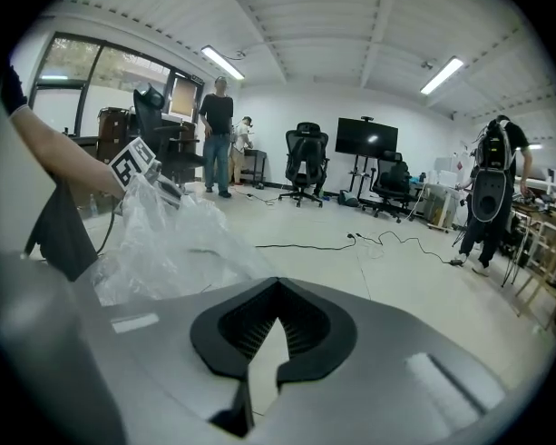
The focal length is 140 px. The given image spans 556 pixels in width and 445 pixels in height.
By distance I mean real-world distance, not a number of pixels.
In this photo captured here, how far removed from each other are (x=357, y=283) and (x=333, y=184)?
2.68 meters

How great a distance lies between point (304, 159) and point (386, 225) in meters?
1.36

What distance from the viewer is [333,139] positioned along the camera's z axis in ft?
8.36

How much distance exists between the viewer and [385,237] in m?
1.13

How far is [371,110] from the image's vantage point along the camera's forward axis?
6.756 ft

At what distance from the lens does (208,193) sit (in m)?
1.98

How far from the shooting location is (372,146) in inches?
80.55

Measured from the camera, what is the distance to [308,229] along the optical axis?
1145 millimetres

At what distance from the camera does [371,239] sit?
1051 millimetres

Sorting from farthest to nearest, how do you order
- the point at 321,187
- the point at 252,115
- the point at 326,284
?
the point at 252,115 → the point at 321,187 → the point at 326,284

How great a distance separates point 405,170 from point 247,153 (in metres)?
3.16

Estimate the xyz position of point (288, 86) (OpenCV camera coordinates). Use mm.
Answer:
(248, -3234, 2412)

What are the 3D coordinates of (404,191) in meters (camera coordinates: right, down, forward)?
(2.186, -0.512, 1.807)

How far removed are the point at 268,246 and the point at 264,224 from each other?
0.34m

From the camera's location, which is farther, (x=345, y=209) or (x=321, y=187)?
(x=321, y=187)

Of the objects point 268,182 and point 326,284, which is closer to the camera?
point 326,284

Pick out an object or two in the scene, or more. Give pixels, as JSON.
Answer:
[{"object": "bag", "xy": [163, 241]}]

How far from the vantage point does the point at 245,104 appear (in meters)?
2.84
